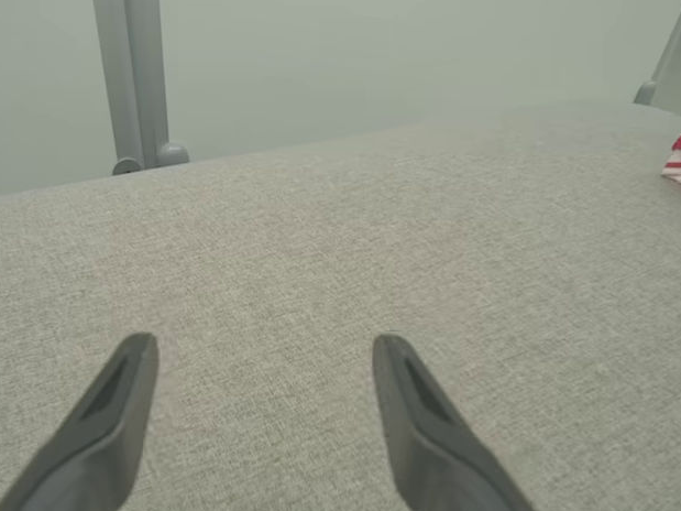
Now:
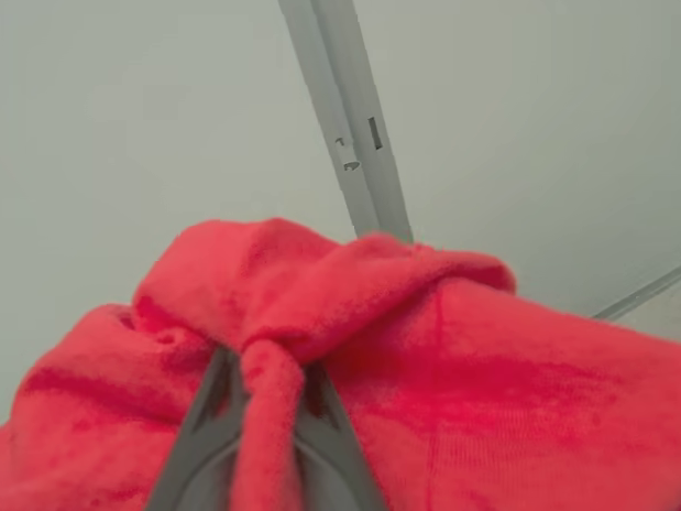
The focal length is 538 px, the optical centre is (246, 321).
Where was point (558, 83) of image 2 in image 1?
out of view
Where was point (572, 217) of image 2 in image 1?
[315, 89]
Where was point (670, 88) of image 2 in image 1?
out of view
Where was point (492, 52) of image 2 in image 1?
out of view
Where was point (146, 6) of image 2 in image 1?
out of view
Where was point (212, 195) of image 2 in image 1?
out of view
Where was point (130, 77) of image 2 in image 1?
out of view
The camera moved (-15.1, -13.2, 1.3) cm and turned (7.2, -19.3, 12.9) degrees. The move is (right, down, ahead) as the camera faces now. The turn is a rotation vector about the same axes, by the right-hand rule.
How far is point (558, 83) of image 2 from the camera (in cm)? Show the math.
In image 1: out of view, so can't triangulate
Depth by eye ≈ 60.7 cm
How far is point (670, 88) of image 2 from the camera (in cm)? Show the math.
In image 1: out of view, so can't triangulate
Depth by eye ≈ 65.1 cm
